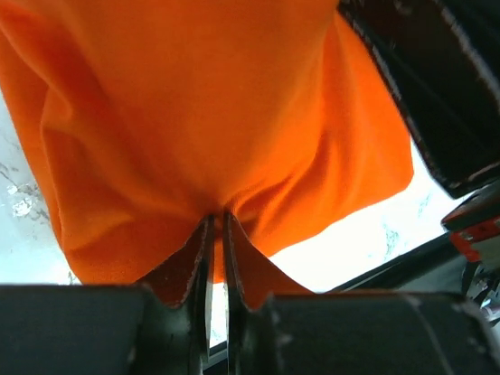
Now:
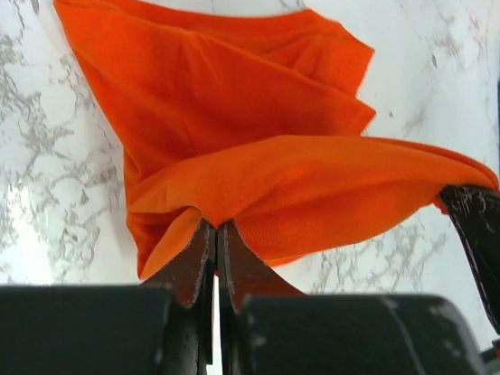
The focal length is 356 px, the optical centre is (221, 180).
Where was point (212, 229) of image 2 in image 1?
on the gripper
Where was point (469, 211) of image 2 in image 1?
moved
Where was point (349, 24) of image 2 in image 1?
out of view
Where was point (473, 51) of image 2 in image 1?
out of view
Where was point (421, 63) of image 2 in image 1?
out of view
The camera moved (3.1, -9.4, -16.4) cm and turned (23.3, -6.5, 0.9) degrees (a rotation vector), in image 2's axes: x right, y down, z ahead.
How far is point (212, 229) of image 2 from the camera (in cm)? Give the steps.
Same point in image 1: it moves with the camera, so can't triangulate
Depth ~ 12.8 cm
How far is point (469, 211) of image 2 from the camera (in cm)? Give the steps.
Same point in image 1: it moved, so can't triangulate
Depth ~ 19.3 cm
